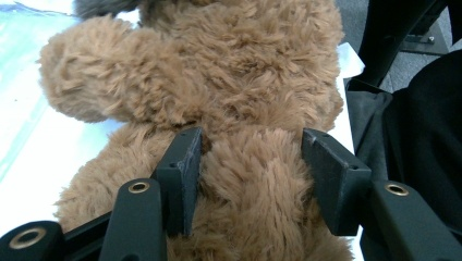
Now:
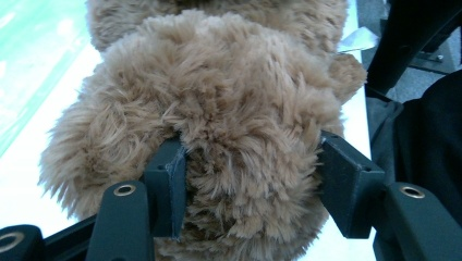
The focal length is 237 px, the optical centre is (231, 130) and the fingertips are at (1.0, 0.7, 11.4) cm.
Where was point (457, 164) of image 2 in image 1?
[445, 152]
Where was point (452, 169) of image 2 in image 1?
[441, 157]
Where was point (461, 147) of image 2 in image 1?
[448, 134]
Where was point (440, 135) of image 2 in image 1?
[428, 124]
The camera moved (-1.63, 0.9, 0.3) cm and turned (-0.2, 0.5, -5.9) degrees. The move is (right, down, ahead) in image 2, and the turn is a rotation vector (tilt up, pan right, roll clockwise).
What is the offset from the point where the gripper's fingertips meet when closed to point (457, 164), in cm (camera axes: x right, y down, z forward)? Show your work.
Match in image 1: (445, 152)
Lens distortion: small
With the camera's turn undone = (445, 152) rotated by (0.2, -0.5, 5.9) degrees = (438, 173)
Parallax in x = 438 - 457 = -19 px
Pixels from centre = 438 - 231 = 207 px
Depth = (focal length * move right - pixels from centre * move ahead) / parallax = (237 * (-1.63) - 207 * 0.3) / (-19) = (-386.31 - 62.1) / (-19) = -448.41 / (-19) = 23.6 cm
Right of the camera: about 22.7 cm
Down from the camera: about 3.4 cm
From the fingertips = (right, down, depth) - fingertips = (22.7, 3.4, 23.6) - (1.0, 0.7, 11.4) = (21.7, 2.7, 12.2) cm
Between the fingers? no
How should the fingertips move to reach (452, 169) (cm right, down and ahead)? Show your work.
Match in image 1: (441, 157)
Lens distortion: small
With the camera's turn undone = (441, 157) rotated by (0.2, -0.5, 5.9) degrees = (433, 177)
Parallax in x = 433 - 452 = -19 px
Pixels from centre = 433 - 231 = 202 px
Depth = (focal length * move right - pixels from centre * move ahead) / parallax = (237 * (-1.63) - 202 * 0.3) / (-19) = (-386.31 - 60.6) / (-19) = -446.91 / (-19) = 23.5 cm
Right of the camera: about 22.2 cm
Down from the camera: about 3.9 cm
From the fingertips = (right, down, depth) - fingertips = (22.2, 3.9, 23.5) - (1.0, 0.7, 11.4) = (21.2, 3.2, 12.1) cm
Between the fingers? no
